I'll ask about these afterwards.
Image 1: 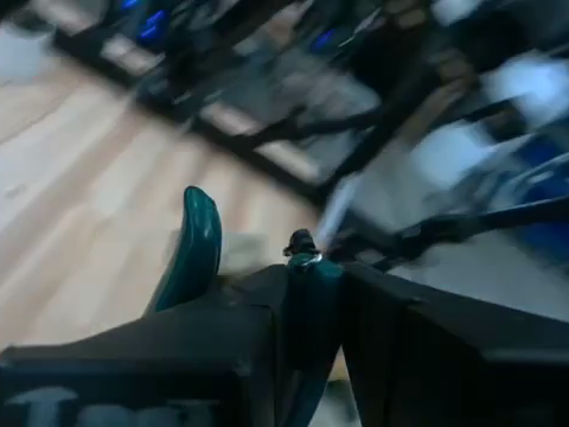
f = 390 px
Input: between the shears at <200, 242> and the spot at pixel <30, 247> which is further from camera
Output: spot at pixel <30, 247>
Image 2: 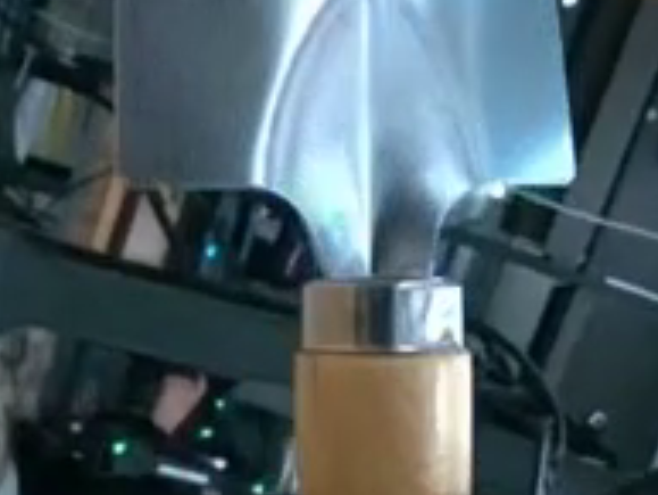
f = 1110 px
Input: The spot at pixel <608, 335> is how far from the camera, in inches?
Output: 205.7
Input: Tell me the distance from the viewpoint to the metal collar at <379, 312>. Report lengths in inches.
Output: 3.9
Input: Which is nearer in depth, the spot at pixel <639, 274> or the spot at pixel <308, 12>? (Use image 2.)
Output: spot at pixel <308, 12>
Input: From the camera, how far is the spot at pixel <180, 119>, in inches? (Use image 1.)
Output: 28.1
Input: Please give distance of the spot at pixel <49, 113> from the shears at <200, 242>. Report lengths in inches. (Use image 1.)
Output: 22.7
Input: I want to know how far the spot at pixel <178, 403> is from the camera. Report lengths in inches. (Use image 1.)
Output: 1.6
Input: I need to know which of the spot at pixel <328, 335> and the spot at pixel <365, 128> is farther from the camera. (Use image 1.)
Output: spot at pixel <365, 128>
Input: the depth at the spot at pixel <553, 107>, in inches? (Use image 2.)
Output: 4.4
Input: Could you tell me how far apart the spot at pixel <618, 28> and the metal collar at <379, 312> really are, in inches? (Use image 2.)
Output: 204.5
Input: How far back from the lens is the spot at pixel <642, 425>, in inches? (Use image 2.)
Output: 207.0
